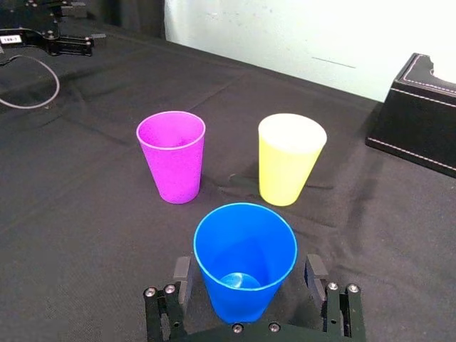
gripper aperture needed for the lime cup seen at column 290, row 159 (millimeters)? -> roughly 54 mm
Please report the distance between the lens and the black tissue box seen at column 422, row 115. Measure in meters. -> roughly 0.329 m
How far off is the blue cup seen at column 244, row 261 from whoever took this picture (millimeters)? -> roughly 234 mm
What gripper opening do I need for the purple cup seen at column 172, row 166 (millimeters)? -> roughly 54 mm
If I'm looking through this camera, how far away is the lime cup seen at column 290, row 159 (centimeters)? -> roughly 24.7 cm
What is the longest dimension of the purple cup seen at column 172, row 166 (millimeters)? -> roughly 95 mm
